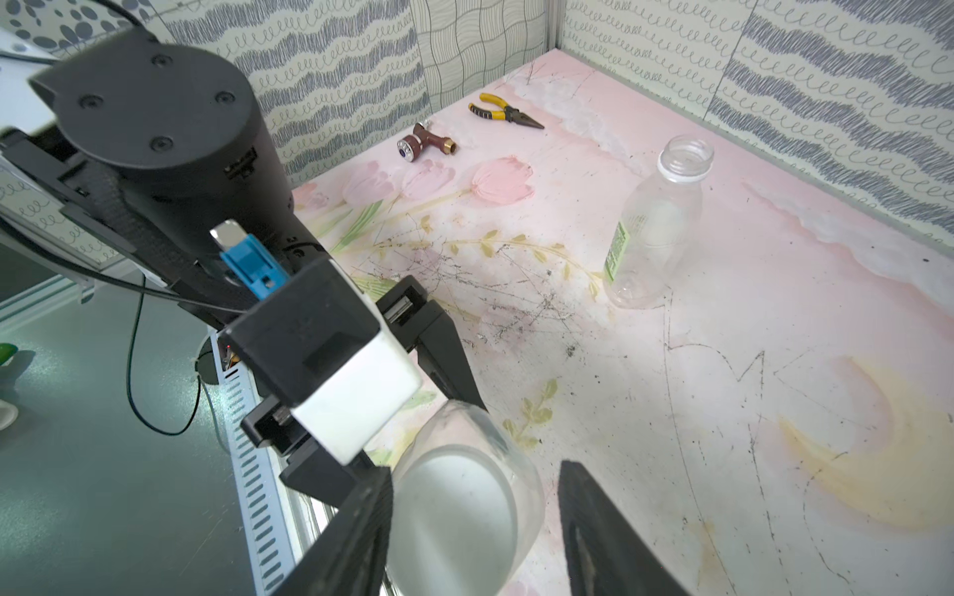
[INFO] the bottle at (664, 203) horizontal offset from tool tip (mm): right: 169
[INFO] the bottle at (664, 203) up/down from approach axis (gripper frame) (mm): up: 20
